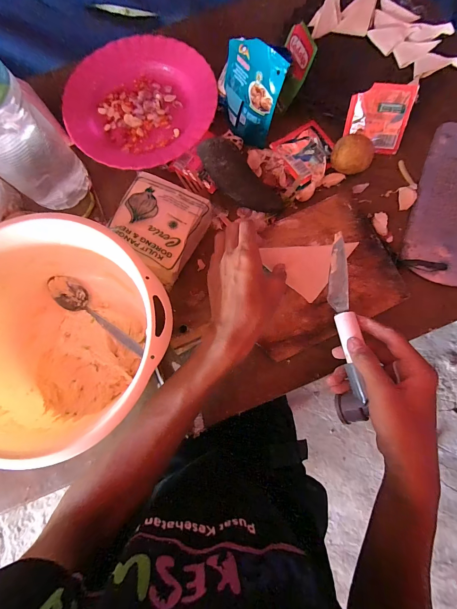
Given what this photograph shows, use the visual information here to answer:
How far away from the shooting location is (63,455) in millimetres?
259

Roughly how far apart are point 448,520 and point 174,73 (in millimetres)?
1482

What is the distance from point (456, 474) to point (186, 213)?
129.6 cm

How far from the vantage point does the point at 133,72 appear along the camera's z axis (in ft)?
1.48

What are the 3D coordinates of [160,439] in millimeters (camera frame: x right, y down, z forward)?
(-68, 134, 283)

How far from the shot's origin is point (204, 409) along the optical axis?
358 mm

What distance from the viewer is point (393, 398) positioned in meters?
0.25

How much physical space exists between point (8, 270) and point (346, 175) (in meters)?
0.45

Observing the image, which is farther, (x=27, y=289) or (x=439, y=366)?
(x=439, y=366)

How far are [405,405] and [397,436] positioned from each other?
0.091 feet

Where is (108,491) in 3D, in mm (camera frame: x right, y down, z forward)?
(-116, 180, 274)

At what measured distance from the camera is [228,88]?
38.6 centimetres

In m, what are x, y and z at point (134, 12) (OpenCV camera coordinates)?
(-0.200, -0.620, 0.606)

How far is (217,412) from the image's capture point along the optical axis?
36.1 cm

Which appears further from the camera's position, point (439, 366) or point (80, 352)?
point (439, 366)

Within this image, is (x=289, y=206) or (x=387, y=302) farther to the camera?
(x=289, y=206)

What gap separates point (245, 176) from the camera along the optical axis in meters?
0.37

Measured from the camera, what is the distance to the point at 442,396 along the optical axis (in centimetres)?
105.0

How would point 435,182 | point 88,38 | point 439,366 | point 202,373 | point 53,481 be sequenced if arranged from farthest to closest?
point 439,366 → point 88,38 → point 435,182 → point 53,481 → point 202,373

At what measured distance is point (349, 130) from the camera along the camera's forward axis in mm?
398

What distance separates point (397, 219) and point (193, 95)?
347 mm

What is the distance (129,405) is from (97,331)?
12.6cm

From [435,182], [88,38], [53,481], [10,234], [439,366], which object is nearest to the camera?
[10,234]
